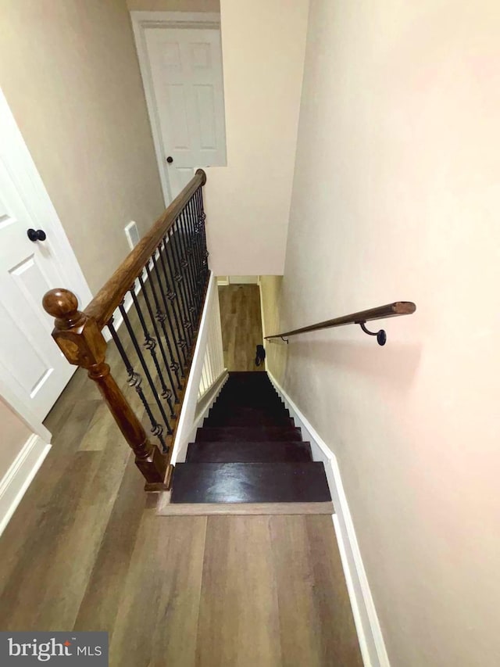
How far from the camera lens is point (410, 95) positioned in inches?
27.2

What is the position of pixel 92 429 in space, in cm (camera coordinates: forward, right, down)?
(165, -90, 55)

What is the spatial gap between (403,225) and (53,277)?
6.47 ft

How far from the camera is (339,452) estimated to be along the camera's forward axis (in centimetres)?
125

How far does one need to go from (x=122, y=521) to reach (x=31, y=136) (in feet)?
6.72

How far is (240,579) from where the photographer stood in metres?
1.06

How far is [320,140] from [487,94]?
1273 millimetres

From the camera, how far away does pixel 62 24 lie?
183cm

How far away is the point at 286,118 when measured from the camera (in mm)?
2121

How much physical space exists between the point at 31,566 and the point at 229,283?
18.8ft

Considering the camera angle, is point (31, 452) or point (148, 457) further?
point (31, 452)

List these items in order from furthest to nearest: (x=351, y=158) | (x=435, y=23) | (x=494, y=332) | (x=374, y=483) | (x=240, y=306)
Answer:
1. (x=240, y=306)
2. (x=351, y=158)
3. (x=374, y=483)
4. (x=435, y=23)
5. (x=494, y=332)

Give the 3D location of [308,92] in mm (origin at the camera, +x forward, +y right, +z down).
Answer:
(1794, 367, -1499)

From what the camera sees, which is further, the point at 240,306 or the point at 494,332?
the point at 240,306

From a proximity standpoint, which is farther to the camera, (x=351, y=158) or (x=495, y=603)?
(x=351, y=158)

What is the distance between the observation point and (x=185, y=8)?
279 centimetres

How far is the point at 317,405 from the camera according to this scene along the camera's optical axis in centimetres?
170

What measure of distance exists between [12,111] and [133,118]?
1.69m

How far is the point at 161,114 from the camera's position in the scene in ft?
10.8

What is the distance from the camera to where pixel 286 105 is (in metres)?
2.07

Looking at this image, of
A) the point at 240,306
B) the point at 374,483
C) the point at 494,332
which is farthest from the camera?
the point at 240,306

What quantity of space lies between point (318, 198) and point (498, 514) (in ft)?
5.19

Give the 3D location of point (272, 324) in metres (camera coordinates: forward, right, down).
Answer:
(4.40, 0.34, -0.13)
